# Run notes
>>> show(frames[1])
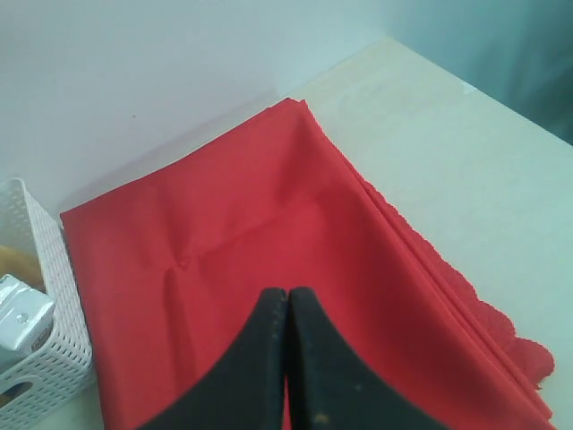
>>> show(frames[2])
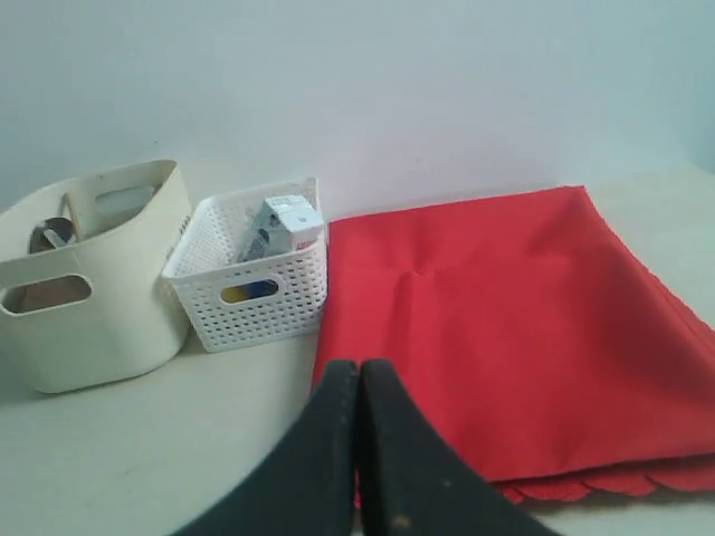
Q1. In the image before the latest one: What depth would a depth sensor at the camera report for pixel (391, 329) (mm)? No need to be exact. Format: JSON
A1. {"result_mm": 344}

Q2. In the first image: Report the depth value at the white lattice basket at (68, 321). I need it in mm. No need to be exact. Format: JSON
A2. {"result_mm": 369}

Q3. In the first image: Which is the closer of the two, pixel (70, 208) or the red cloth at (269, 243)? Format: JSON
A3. {"result": "red cloth at (269, 243)"}

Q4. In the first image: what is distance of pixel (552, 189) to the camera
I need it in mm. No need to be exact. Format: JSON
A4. {"result_mm": 398}

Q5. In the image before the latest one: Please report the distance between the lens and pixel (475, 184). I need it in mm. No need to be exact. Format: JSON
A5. {"result_mm": 420}

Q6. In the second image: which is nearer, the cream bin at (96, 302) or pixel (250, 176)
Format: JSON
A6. {"result": "cream bin at (96, 302)"}

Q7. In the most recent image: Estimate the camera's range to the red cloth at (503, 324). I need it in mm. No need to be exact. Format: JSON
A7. {"result_mm": 468}

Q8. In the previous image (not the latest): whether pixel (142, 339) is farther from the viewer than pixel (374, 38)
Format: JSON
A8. {"result": false}

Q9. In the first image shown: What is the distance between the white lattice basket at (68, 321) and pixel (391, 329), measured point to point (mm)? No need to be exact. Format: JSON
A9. {"result_mm": 263}

